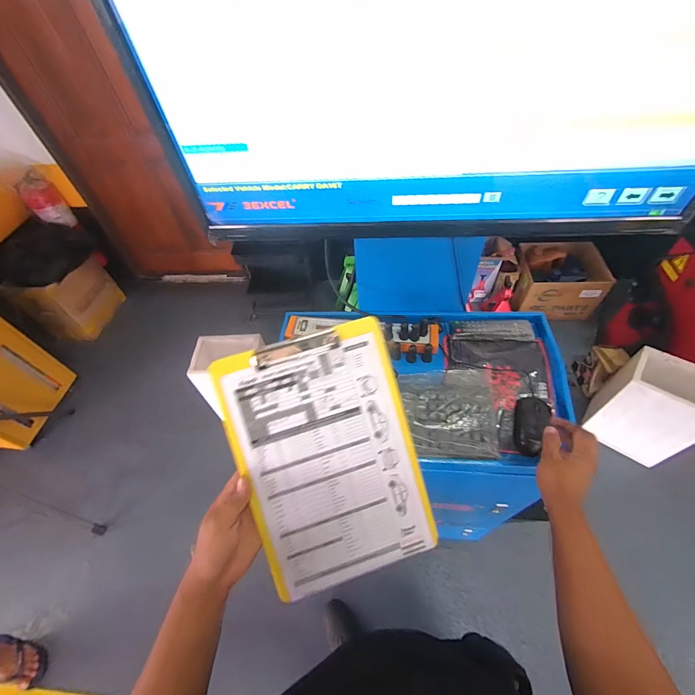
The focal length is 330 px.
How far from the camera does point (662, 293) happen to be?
1.500 metres

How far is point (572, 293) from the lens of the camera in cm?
179.2

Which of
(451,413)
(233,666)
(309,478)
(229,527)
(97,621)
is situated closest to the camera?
(229,527)

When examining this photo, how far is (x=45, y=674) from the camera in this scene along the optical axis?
1212mm

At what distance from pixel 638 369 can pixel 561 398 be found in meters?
0.910

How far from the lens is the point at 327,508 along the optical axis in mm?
462

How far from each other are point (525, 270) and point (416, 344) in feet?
4.981

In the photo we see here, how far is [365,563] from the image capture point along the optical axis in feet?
1.538

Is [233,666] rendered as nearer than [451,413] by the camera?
No

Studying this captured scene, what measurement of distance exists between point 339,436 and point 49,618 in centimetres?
170.8

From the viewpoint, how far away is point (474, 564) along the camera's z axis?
1.296 meters

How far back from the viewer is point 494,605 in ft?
3.977

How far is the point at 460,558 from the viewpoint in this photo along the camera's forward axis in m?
1.329

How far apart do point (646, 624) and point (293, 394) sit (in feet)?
6.143

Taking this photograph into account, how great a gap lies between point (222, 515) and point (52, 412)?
1967mm

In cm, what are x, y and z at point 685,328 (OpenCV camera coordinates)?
(141.6, -7.8, 140.2)

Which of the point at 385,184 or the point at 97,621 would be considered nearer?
the point at 385,184

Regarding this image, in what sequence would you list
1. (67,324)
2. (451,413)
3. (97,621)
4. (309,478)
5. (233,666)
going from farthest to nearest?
(67,324)
(97,621)
(233,666)
(451,413)
(309,478)

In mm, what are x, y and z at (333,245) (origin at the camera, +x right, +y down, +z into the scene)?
(-60, -430, 1409)

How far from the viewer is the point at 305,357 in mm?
451

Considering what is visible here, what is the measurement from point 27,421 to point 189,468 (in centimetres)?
84.0

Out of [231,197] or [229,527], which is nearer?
[229,527]

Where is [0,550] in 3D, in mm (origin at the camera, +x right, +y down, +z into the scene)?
(-1521, 890, 1466)
